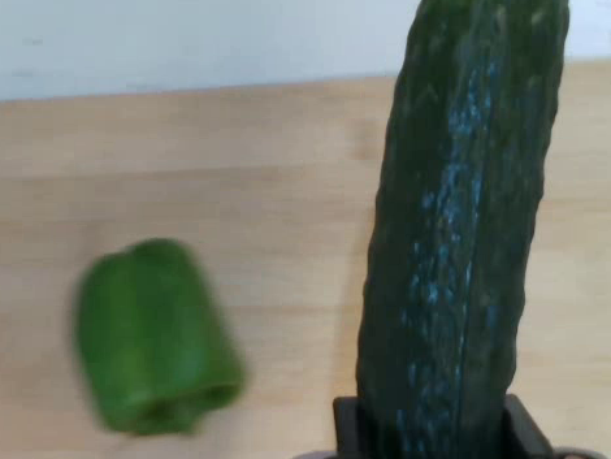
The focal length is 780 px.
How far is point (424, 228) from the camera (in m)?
0.150
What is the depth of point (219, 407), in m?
0.371
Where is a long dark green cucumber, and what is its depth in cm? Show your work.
Position in the image: (468, 135)
Edges: (368, 259), (522, 280)
Apparent size = sqrt((522 - 368)^2 + (280 - 259)^2) = 155 px
True size ≈ 3.1 cm
Depth = focal length * true size / apparent size = 780 * 3.1 / 155 = 15.6 cm
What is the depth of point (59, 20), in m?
0.436
